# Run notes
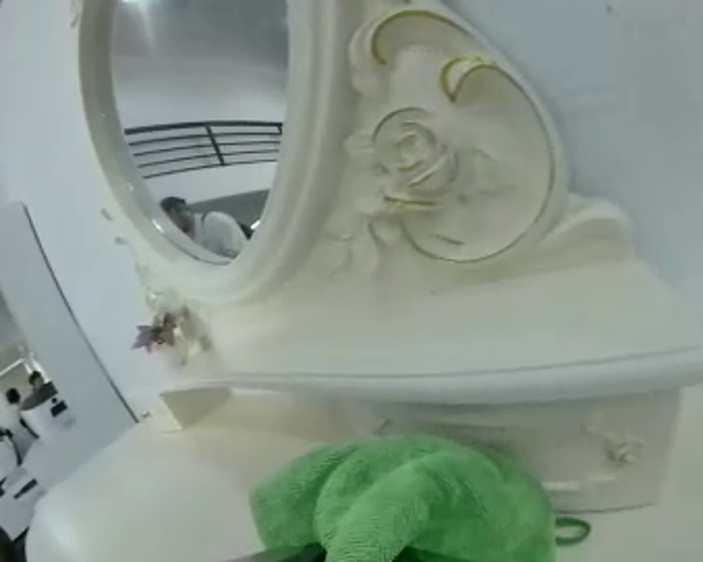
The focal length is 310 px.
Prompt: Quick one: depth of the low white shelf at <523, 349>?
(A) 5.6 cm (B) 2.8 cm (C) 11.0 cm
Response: (C) 11.0 cm

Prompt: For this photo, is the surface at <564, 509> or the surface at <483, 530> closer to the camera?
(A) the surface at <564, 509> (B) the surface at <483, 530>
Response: (B) the surface at <483, 530>

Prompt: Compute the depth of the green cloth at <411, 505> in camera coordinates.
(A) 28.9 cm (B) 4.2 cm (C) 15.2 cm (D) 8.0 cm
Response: (D) 8.0 cm

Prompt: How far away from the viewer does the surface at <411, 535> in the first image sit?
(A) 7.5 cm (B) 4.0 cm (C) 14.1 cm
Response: (A) 7.5 cm

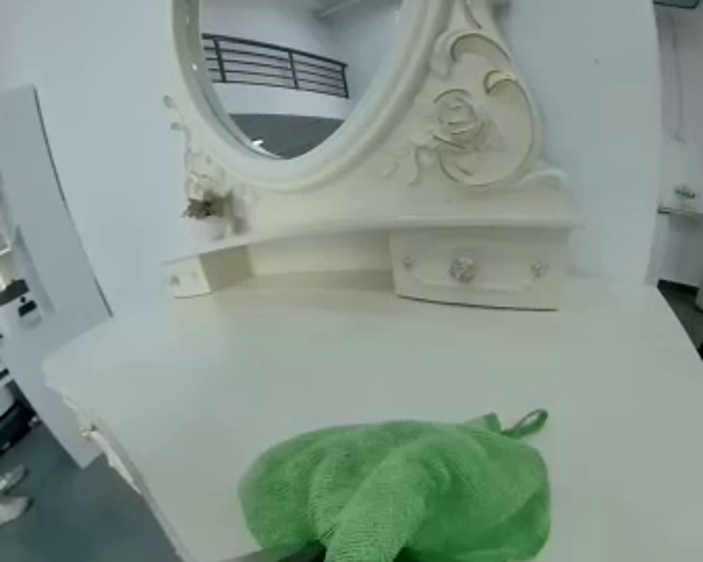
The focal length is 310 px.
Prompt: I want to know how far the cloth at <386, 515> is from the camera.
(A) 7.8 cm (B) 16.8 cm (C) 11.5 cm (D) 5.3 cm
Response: (A) 7.8 cm

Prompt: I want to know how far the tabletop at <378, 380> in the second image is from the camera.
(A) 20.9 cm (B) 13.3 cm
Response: (A) 20.9 cm

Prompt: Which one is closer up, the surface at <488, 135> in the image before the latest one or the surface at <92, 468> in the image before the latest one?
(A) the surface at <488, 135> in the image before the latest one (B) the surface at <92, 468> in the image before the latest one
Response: (A) the surface at <488, 135> in the image before the latest one

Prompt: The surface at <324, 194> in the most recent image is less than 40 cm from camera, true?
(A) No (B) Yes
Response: (A) No

